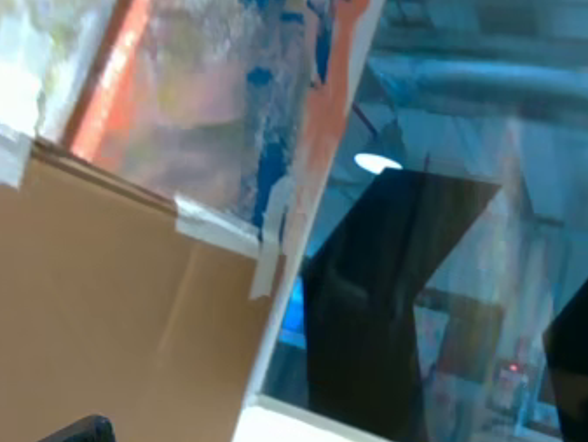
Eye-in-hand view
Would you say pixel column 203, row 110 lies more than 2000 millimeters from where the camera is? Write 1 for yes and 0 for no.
0
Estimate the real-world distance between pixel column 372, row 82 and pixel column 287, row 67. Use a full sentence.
The segment joining pixel column 372, row 82 and pixel column 287, row 67 has a length of 213 millimeters.
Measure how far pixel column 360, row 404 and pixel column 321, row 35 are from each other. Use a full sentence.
The vector from pixel column 360, row 404 to pixel column 321, row 35 has a length of 580 millimeters.
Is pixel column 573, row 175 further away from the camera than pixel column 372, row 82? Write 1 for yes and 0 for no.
0
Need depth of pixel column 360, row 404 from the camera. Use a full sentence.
The distance from the camera to pixel column 360, row 404 is 866 millimeters.
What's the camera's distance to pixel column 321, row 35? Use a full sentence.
By my estimate, pixel column 321, row 35 is 909 millimeters from the camera.
